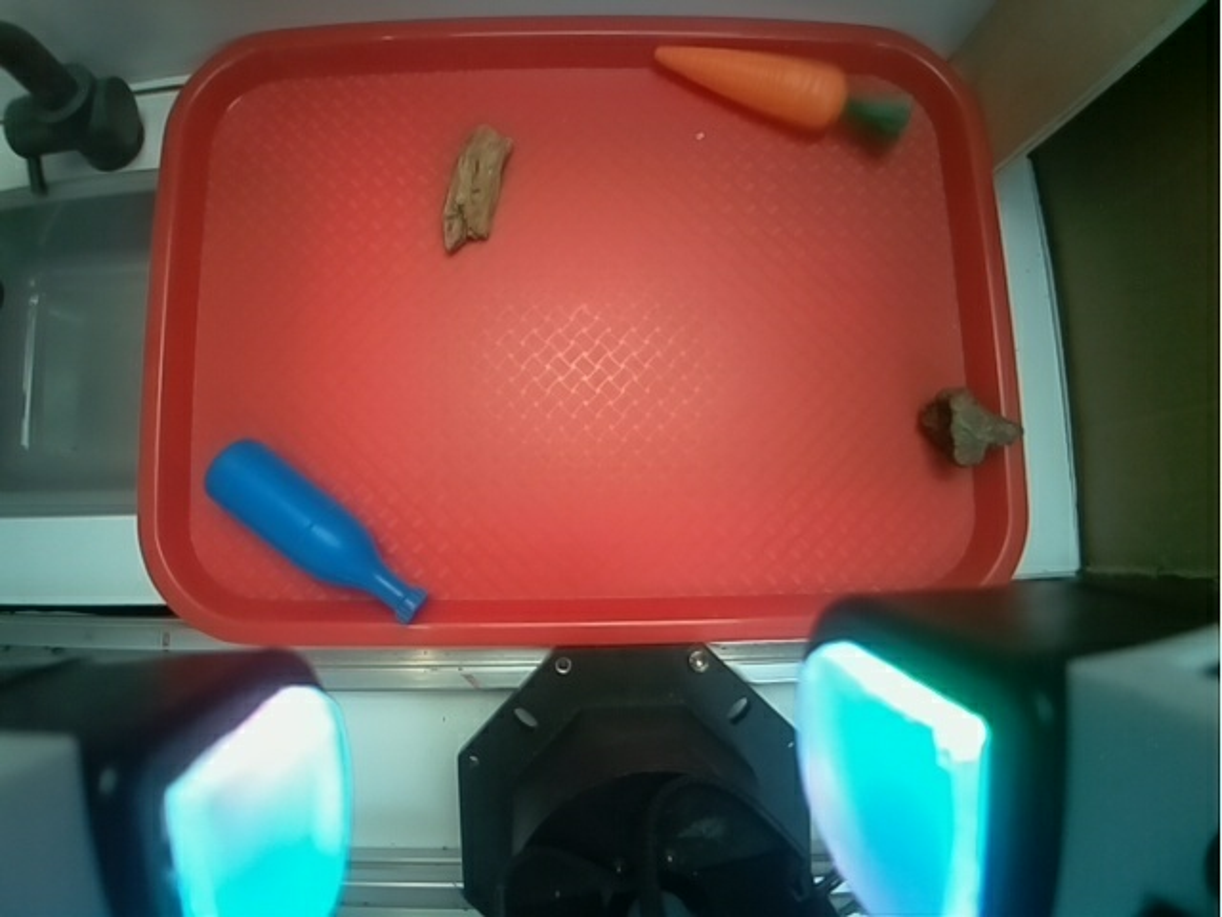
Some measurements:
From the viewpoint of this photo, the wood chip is 29.4 centimeters away.
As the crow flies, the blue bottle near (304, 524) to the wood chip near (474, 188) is 17.3 centimeters.
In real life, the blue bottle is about 11.3 centimeters long.
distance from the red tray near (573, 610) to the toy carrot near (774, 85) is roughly 27.2 centimeters
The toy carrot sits 30.1 centimeters from the camera.
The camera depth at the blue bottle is 27.2 centimeters.
